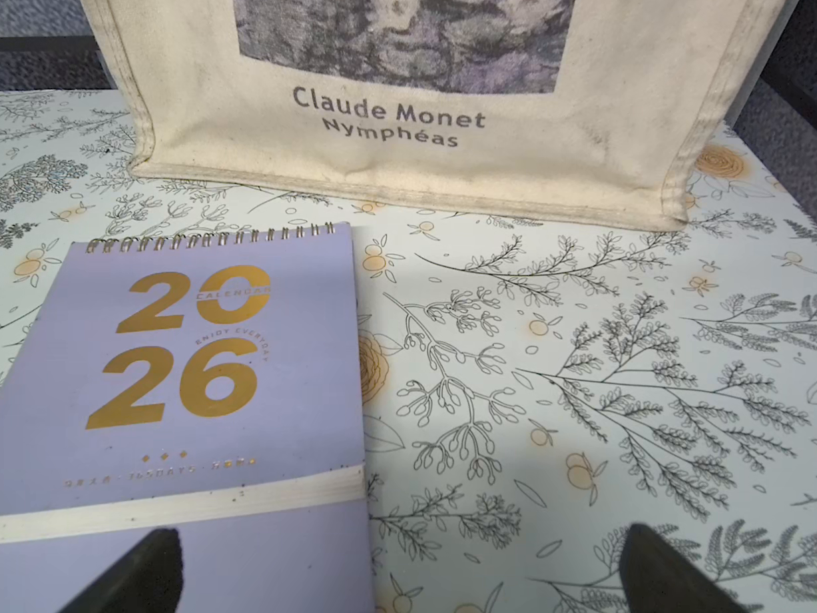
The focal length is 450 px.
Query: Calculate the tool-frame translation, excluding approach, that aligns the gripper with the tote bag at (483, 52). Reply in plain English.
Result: Correction is 0.042 m right and 0.090 m up.
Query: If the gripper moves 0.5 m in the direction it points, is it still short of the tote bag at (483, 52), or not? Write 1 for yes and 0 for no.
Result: 0
